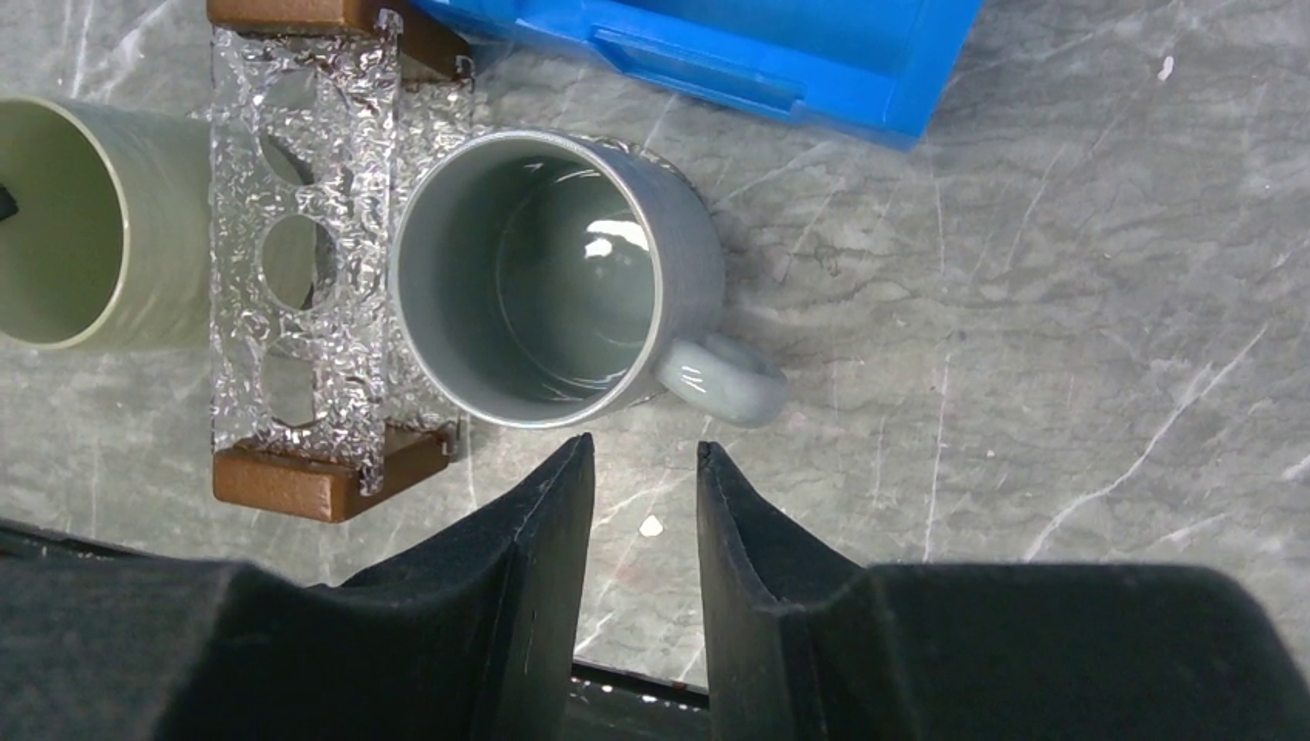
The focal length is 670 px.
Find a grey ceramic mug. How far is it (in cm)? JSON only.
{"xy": [556, 277], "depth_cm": 28.7}
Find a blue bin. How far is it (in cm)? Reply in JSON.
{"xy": [729, 60], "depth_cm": 21.4}
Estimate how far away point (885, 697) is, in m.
0.031
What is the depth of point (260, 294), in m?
0.248
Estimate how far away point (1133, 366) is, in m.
0.251
